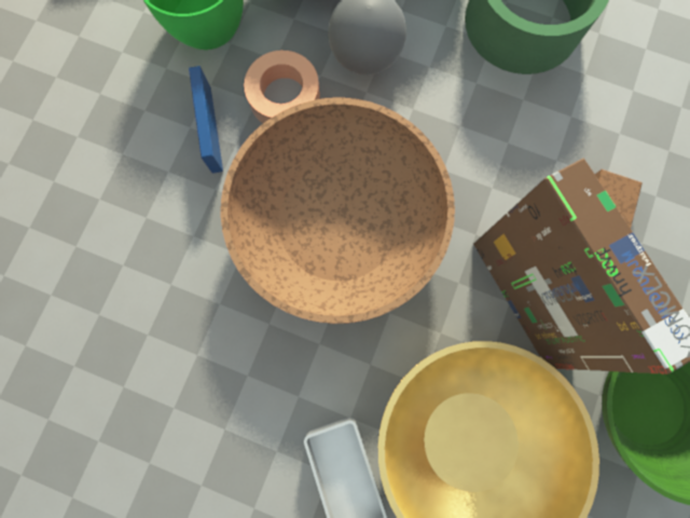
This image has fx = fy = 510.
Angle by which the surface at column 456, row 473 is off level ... 0 degrees
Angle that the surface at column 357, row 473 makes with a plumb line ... 90 degrees
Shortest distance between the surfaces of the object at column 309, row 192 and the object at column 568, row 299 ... 2.2cm
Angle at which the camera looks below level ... 79 degrees
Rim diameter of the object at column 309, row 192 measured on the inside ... 14.3cm
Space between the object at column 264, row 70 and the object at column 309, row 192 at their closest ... 1.1cm
